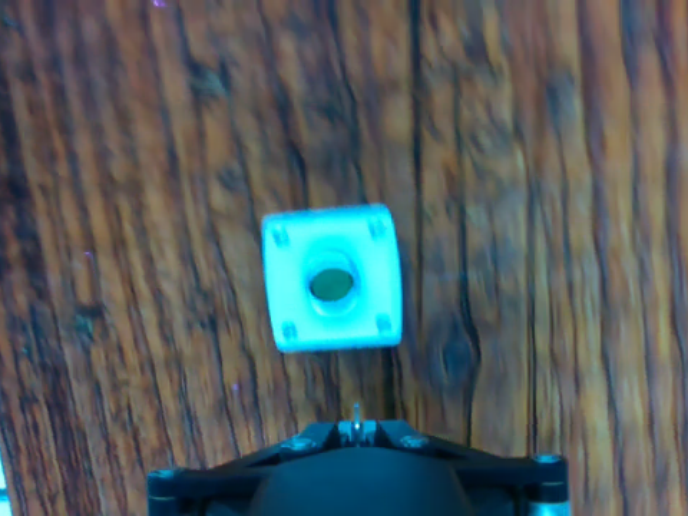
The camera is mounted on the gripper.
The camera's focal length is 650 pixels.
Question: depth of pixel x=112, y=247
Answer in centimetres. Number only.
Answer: 43.5

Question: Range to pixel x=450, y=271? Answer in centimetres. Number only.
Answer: 42.8

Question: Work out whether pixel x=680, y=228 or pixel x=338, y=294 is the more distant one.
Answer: pixel x=680, y=228

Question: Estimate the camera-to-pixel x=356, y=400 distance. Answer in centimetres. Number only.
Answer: 44.1

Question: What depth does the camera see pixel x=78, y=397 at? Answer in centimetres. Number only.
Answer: 45.0

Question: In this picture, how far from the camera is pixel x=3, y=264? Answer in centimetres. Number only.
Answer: 44.0

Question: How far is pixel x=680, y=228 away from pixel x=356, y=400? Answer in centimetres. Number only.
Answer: 24.2

